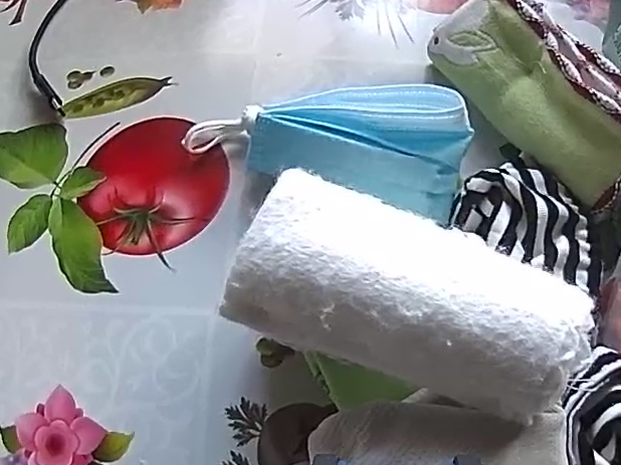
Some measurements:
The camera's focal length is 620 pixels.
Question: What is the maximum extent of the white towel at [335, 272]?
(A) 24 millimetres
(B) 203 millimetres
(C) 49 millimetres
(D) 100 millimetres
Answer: D

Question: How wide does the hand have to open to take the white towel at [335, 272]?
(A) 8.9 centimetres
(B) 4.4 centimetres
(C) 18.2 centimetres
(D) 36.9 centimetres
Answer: B

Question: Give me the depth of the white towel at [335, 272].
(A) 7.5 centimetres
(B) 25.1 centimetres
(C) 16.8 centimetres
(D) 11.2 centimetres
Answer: C

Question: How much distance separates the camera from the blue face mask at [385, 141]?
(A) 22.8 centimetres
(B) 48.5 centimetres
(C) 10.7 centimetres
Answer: A

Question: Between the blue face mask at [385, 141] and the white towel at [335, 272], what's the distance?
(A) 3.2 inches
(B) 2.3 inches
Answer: A

